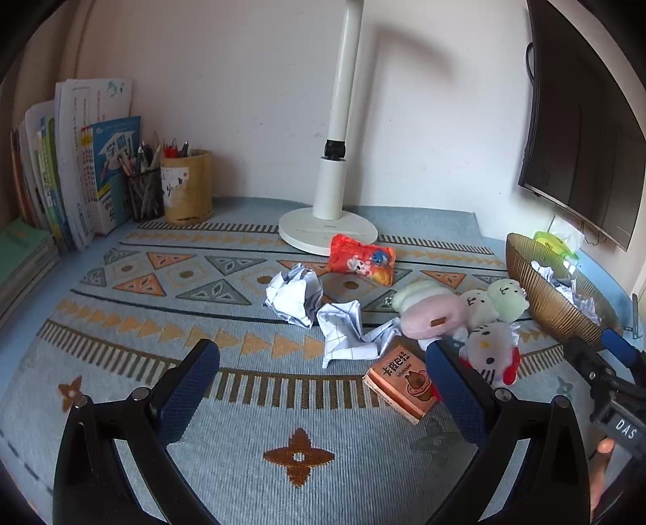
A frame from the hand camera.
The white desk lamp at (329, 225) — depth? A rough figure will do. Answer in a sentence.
It's roughly 39 centimeters from the lens.
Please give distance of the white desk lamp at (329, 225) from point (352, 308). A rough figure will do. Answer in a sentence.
My estimate is 20 centimeters.
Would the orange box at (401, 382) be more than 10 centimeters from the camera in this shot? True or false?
True.
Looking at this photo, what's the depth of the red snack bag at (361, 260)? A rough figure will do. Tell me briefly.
Looks like 29 centimeters.
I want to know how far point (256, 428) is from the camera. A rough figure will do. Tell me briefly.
Looks like 14 centimeters.
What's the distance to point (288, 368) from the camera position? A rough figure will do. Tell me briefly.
Around 19 centimeters.
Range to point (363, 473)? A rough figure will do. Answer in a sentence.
Its depth is about 12 centimeters.
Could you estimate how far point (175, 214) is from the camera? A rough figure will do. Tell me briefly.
Somewhere near 36 centimeters.
